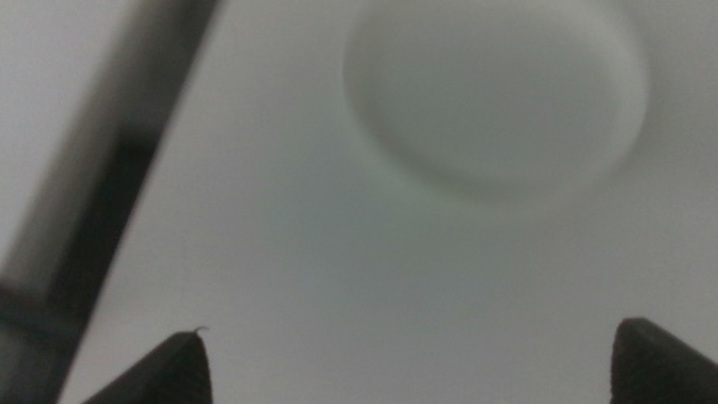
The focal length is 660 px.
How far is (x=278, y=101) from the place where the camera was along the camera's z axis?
15.84 inches

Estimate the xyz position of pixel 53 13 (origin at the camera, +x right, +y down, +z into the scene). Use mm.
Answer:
(-194, -120, 433)

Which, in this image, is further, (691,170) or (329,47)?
(329,47)

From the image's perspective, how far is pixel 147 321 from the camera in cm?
35.0

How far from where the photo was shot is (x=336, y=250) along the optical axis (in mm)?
363

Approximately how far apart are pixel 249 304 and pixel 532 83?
0.214 metres

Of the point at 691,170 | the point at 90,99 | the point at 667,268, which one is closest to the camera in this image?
the point at 667,268

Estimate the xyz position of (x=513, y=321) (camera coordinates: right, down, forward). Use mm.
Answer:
(82, 64, 345)

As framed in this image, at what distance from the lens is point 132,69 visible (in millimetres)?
455

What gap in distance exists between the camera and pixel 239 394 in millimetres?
335

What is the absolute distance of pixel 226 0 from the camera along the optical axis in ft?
1.431

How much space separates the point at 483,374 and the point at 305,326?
0.095m

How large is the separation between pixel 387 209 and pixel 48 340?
192mm

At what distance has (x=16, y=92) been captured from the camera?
0.408 metres

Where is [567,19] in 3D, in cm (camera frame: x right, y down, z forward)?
(13.5, -11.8, 42.1)

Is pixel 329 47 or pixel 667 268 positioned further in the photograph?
pixel 329 47

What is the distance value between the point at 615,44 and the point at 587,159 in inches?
3.35

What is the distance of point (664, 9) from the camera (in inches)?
16.75

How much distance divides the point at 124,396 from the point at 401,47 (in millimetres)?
350

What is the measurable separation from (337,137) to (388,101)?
0.128ft

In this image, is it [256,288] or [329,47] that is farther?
[329,47]

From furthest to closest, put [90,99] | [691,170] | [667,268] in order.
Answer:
[90,99] → [691,170] → [667,268]

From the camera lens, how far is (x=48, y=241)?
15.34 inches
